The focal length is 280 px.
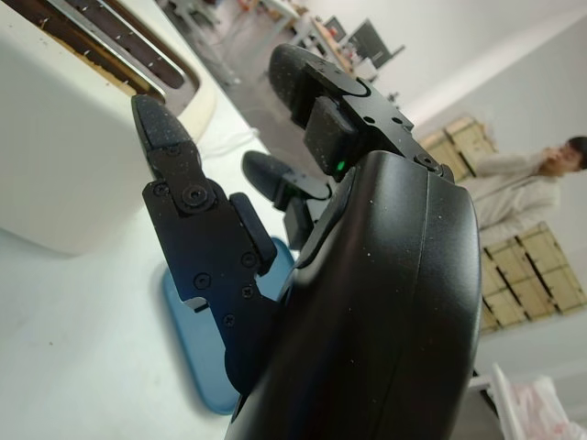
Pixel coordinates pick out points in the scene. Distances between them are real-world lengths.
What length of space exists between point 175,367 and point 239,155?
1.148 feet

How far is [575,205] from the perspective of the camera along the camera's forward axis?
9.156 feet

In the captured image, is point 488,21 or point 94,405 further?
point 488,21

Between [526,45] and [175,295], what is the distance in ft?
12.779

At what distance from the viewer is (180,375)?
247mm

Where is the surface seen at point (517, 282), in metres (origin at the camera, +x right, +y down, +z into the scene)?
(2.596, 0.744, 3.053)

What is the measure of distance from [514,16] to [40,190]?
4.202 meters

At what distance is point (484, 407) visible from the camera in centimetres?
307.8

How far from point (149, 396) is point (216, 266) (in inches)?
8.74

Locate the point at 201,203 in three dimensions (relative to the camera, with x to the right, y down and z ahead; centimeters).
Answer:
(-2.3, -0.4, 7.6)

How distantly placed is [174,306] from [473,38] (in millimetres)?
3990

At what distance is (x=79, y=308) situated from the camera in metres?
0.218

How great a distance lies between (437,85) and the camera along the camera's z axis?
320.0 cm

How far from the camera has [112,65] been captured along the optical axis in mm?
163

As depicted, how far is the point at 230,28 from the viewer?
9.836ft

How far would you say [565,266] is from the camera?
9.494 feet

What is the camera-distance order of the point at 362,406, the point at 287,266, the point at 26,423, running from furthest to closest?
the point at 287,266, the point at 26,423, the point at 362,406

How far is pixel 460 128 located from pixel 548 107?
0.807 metres

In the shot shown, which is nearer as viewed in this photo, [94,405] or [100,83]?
[100,83]

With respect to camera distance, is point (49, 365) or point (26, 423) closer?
point (26, 423)

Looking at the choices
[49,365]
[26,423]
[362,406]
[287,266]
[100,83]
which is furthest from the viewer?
[287,266]

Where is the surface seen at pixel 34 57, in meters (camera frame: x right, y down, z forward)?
(-0.110, -0.070, 0.117)

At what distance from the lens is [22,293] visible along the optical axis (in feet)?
0.645
